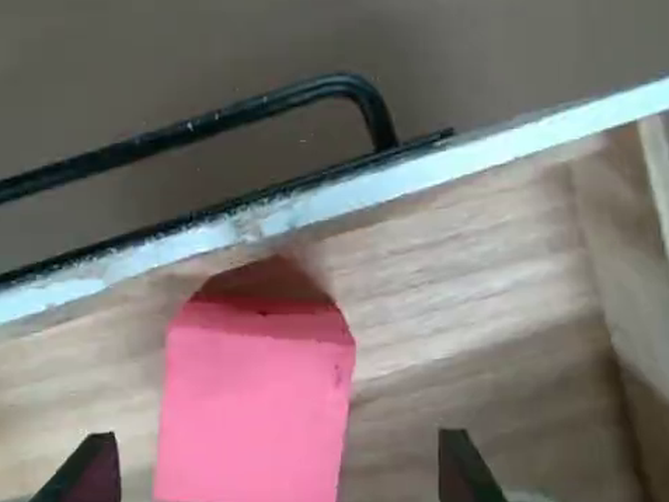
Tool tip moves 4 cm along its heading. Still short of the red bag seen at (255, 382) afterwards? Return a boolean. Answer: false
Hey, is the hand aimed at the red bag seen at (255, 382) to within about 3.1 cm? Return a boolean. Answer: true
